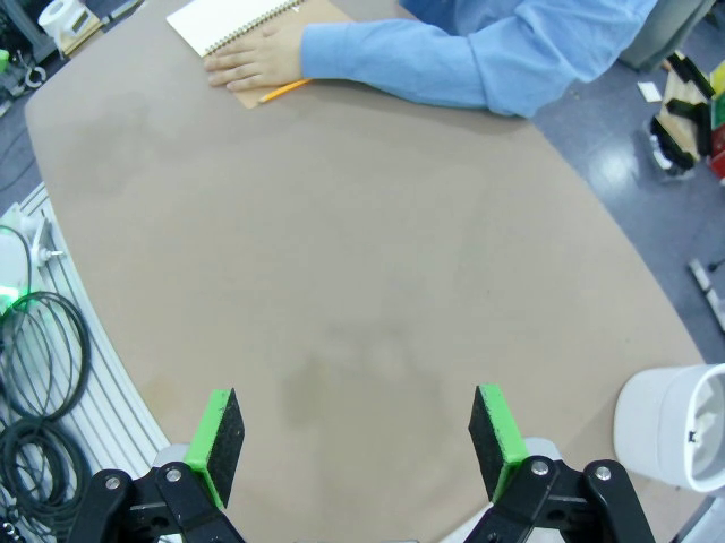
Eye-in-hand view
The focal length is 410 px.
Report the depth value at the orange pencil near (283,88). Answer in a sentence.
Relative to the camera, the orange pencil near (283,88) sits at a depth of 49.1 centimetres.
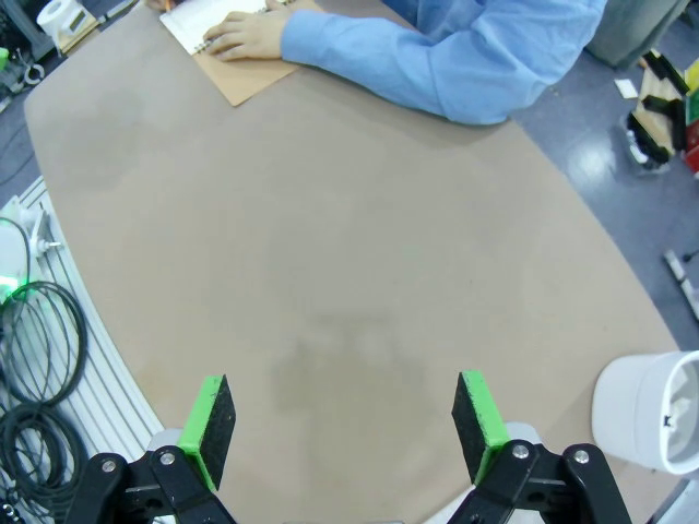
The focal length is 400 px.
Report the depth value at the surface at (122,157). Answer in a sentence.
Relative to the camera, the surface at (122,157) sits at a depth of 47.9 centimetres.
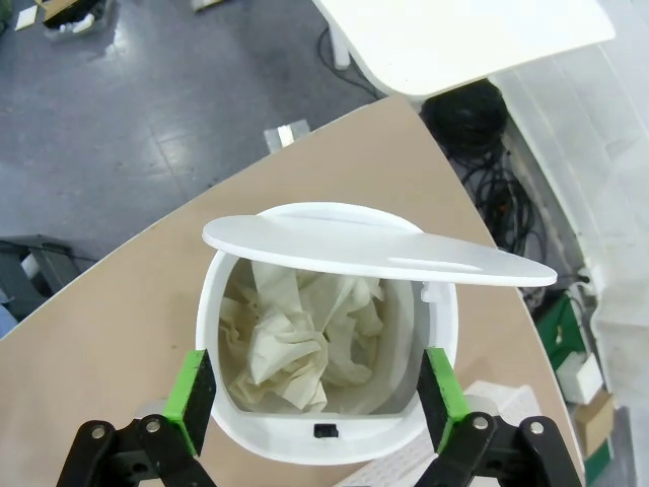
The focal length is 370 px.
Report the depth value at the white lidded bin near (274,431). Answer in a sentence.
Relative to the camera, the white lidded bin near (274,431) sits at a depth of 16.8 centimetres.
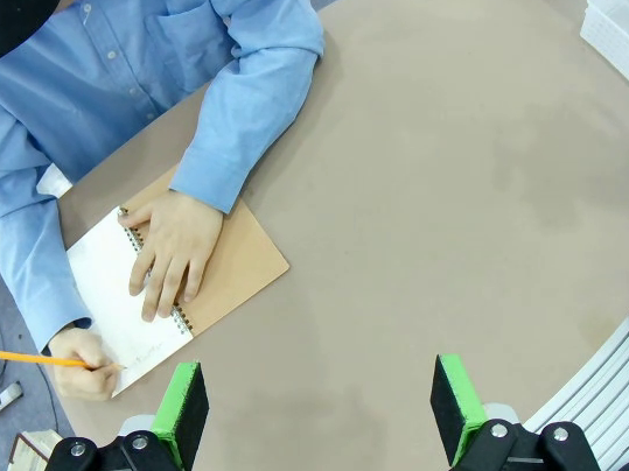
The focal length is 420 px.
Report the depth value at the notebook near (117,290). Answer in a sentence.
Relative to the camera, the notebook near (117,290) sits at a depth of 49.2 centimetres.
